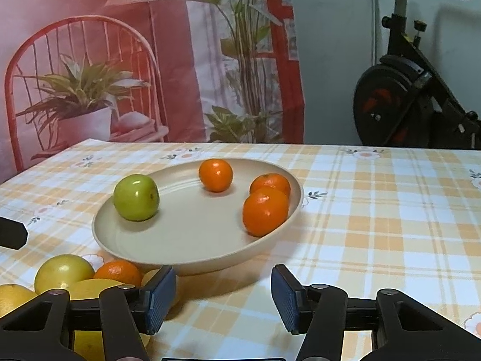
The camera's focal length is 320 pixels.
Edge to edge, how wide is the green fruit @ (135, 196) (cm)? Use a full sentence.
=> Edge to edge, the green fruit @ (135, 196) spans 4.6 centimetres.
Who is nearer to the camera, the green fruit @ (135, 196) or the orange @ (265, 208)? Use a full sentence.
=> In this photo, of the green fruit @ (135, 196) and the orange @ (265, 208), the one closer to the camera is the orange.
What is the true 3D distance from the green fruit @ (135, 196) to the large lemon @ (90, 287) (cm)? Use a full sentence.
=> The direct distance between the green fruit @ (135, 196) and the large lemon @ (90, 287) works out to 15.8 centimetres.
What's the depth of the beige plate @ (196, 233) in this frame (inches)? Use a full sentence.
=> The z-distance from the camera to the beige plate @ (196, 233) is 11.0 inches.
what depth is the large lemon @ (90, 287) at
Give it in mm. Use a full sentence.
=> In camera coordinates, the large lemon @ (90, 287) has a depth of 142 millimetres.
